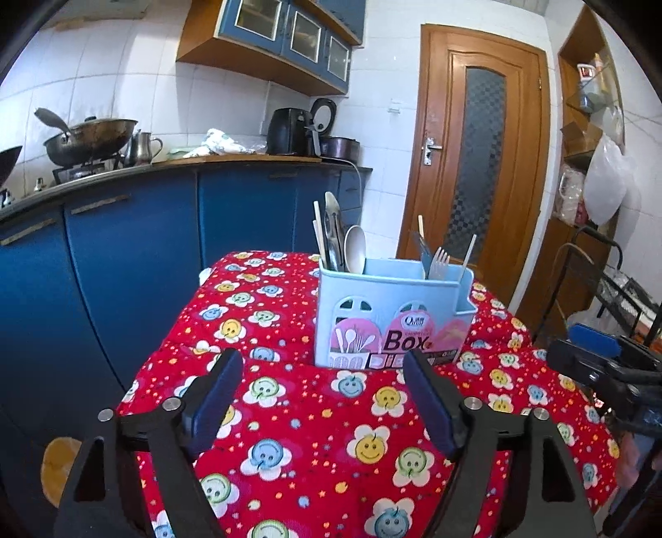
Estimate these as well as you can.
The physical width of the light-blue utensil box comes out to 127 millimetres.
The scene depth at the red smiley-flower tablecloth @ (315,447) is 182 millimetres.
From the viewpoint of this photo, the wooden door is 1190 millimetres away.
